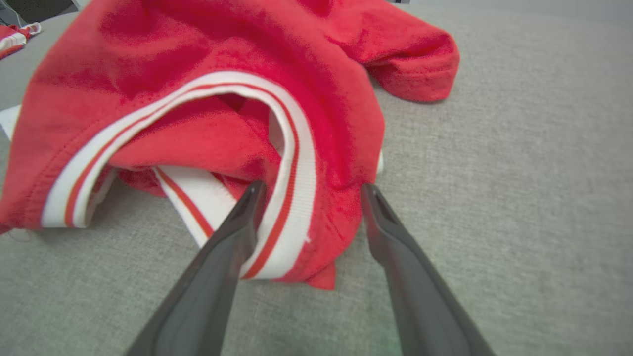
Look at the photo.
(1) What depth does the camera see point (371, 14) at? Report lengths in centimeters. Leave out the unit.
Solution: 13.5
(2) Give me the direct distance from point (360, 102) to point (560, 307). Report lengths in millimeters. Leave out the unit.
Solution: 111
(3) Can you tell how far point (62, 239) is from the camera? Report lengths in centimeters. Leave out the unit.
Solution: 12.4
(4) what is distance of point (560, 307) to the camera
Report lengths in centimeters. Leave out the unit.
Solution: 8.7
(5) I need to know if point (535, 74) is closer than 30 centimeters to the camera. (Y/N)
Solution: Y
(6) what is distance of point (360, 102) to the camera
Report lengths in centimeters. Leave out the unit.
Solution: 9.9
